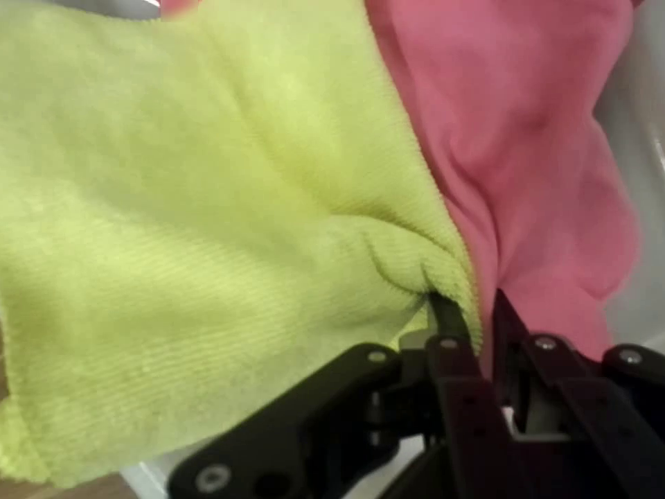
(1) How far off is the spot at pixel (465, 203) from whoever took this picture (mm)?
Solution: roughly 160 mm
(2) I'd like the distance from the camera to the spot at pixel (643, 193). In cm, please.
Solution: roughly 22.8 cm
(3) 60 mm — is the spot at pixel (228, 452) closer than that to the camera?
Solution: nope
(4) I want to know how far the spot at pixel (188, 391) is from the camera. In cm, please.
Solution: roughly 14.2 cm
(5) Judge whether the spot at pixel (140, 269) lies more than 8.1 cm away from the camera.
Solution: yep
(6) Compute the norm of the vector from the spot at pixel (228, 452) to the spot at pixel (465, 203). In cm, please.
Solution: roughly 10.5 cm
